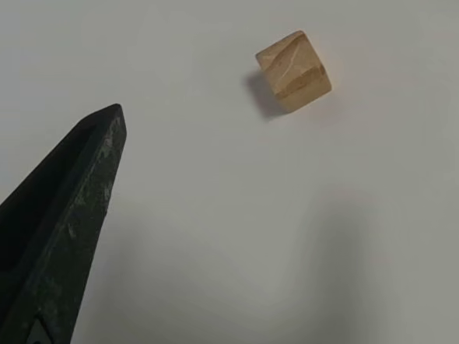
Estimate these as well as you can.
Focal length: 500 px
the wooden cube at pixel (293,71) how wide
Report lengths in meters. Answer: ~0.027 m.
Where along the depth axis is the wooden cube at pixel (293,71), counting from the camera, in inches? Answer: ~8.8 in.
